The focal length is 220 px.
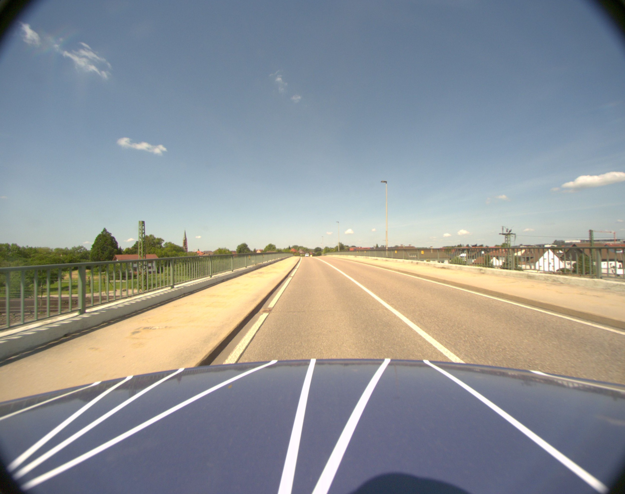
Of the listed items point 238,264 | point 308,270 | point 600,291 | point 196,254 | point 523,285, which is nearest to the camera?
point 600,291

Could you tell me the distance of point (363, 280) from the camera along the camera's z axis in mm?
10748

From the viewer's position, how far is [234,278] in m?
10.9

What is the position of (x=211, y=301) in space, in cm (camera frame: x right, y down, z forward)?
(-300, 152, 643)

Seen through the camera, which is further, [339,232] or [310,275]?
[339,232]

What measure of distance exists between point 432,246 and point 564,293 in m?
76.6

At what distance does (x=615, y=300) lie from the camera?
5.29 m

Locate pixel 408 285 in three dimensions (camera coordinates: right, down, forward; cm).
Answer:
(379, 146, 881)

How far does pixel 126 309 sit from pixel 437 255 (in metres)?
14.8

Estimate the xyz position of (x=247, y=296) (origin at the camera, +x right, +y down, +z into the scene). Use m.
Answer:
(-2.16, 1.52, 7.16)

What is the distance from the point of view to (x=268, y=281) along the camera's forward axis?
10.3 meters

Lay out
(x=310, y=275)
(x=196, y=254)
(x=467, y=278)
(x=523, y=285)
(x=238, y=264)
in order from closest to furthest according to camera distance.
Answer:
1. (x=523, y=285)
2. (x=467, y=278)
3. (x=238, y=264)
4. (x=310, y=275)
5. (x=196, y=254)

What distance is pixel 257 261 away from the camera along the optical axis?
16837 mm

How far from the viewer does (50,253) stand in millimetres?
57555

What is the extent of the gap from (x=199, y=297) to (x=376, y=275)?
29.9ft

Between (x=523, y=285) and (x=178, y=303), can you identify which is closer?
(x=178, y=303)

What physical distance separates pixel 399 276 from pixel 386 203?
13416 millimetres

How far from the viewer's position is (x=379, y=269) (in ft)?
50.8

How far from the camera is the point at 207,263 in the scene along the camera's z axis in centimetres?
861

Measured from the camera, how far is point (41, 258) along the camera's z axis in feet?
181

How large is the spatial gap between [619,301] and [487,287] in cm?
253

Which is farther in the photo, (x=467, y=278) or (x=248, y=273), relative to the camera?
(x=248, y=273)

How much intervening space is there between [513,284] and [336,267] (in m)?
11.8
